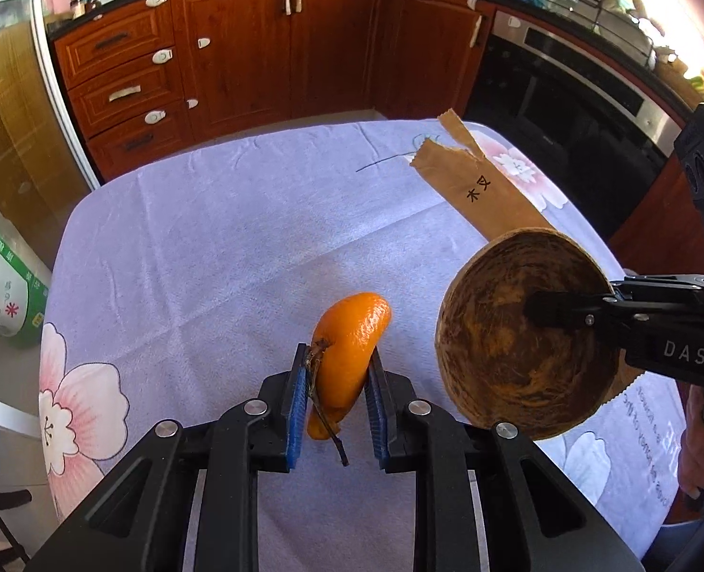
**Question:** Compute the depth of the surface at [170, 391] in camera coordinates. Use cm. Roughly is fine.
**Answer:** Approx. 14 cm

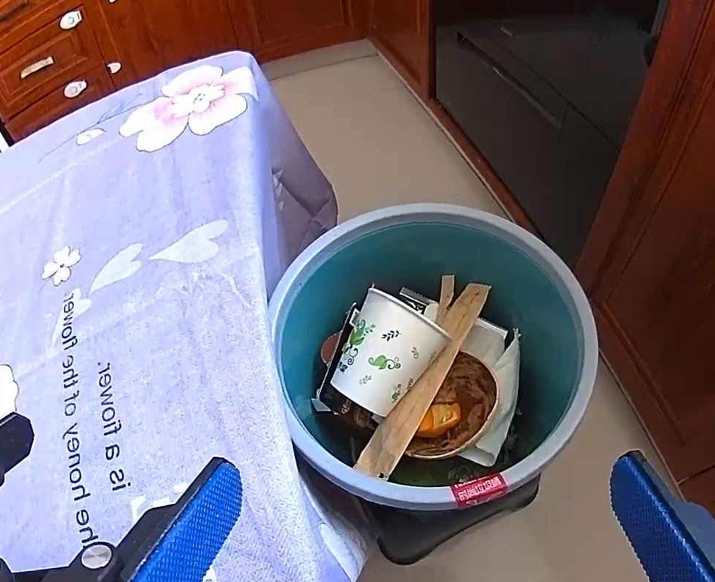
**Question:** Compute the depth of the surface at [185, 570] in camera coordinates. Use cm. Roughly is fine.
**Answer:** Approx. 8 cm

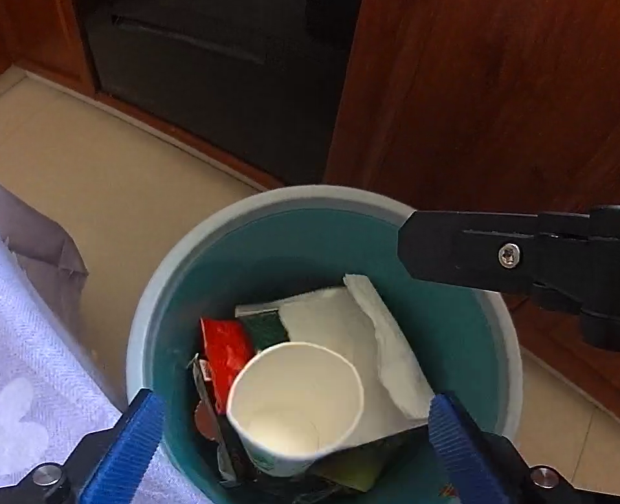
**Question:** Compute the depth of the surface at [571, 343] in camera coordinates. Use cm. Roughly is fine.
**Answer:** Approx. 54 cm

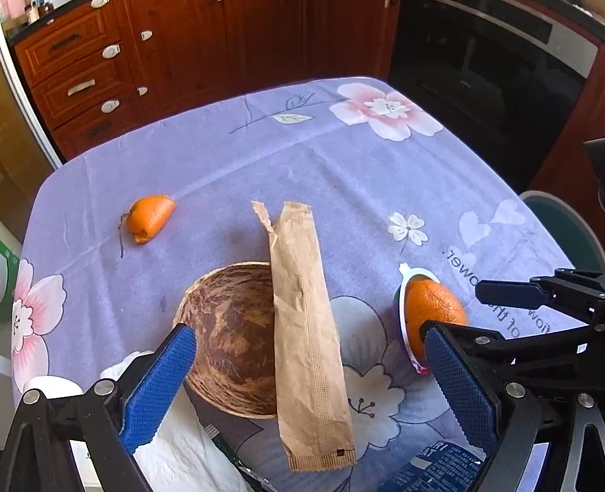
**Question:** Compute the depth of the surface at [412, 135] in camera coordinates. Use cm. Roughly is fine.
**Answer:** Approx. 34 cm

